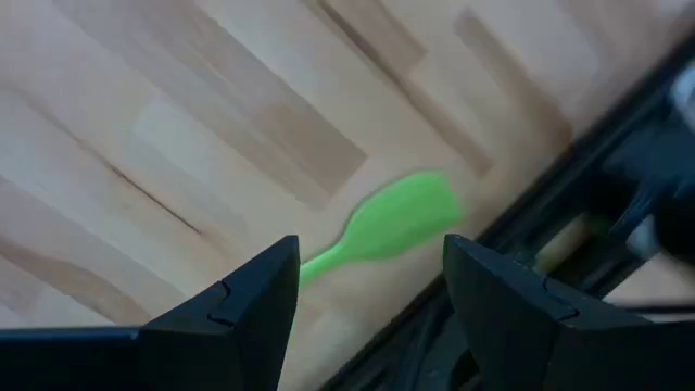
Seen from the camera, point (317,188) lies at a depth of 194 millimetres.
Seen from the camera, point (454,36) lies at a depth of 174 millimetres.
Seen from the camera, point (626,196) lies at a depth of 163 millimetres.
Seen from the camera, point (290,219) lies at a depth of 199 millimetres.
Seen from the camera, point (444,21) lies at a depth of 172 millimetres.
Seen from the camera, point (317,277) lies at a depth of 209 millimetres.
